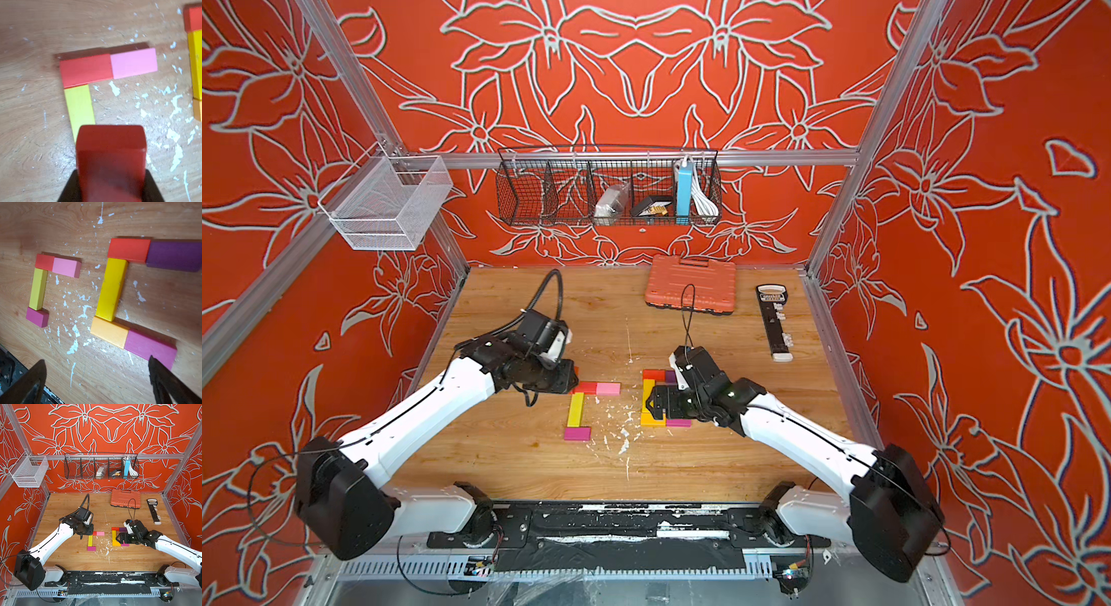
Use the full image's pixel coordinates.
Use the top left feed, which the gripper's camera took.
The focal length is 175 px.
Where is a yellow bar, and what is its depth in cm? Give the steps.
Position in the image: (78, 107)
Edges: (69, 115), (93, 110)
Size in the image = sqrt((93 - 69)**2 + (115 - 110)**2) = 25 px
Actual size ~ 2.9 cm
Distance = focal length * actual size / size in the image = 175 * 2.9 / 25 = 20.3 cm
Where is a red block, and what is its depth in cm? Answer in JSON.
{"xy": [109, 144], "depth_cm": 7.3}
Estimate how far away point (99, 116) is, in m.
0.228
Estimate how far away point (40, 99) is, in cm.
20.8
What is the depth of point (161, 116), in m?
0.249
